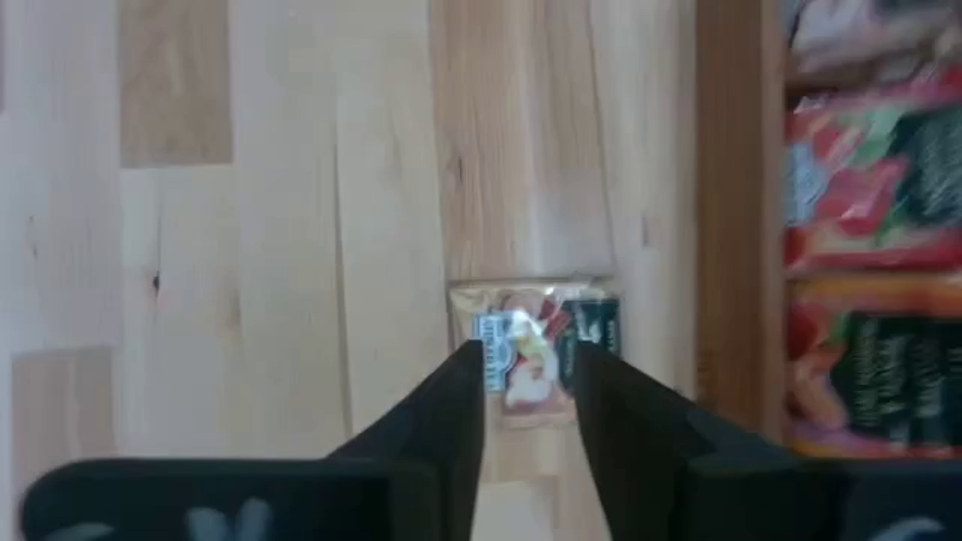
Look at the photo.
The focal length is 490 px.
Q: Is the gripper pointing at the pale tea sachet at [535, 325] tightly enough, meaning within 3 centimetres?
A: No
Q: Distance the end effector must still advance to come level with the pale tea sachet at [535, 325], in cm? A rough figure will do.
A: 10 centimetres
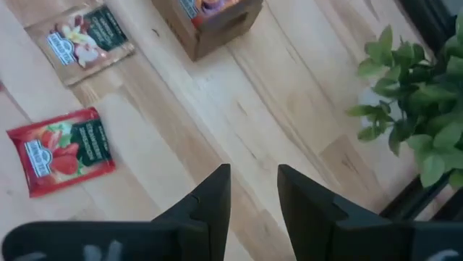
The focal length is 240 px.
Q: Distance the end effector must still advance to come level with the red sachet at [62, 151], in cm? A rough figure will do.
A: 10 centimetres
